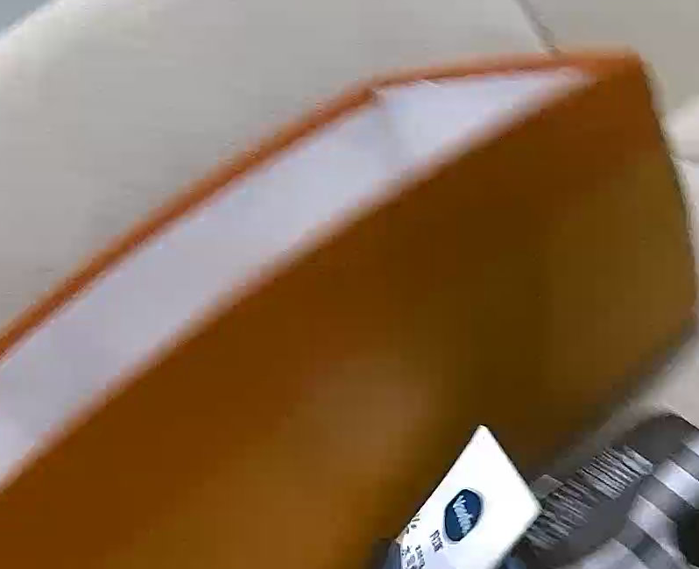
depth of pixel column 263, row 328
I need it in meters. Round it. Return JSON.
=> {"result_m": 0.16}
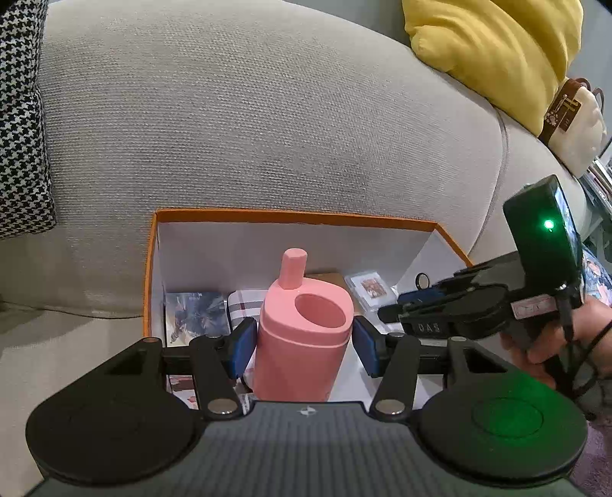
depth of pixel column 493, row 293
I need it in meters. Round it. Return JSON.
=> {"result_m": 0.16}
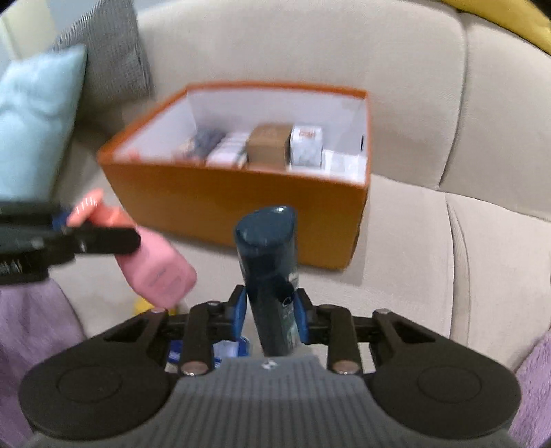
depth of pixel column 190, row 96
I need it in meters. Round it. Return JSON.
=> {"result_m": 0.37}
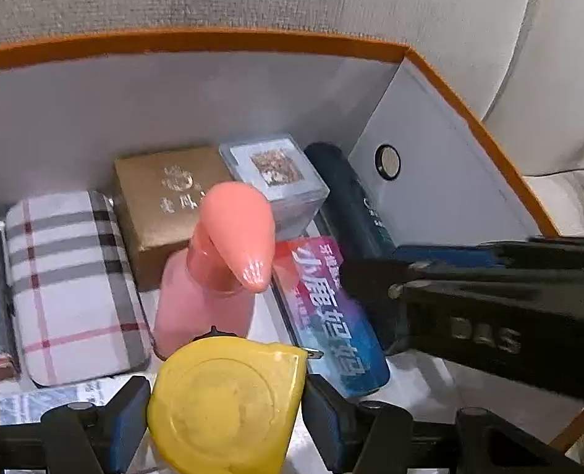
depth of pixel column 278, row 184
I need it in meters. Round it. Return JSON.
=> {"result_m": 0.25}
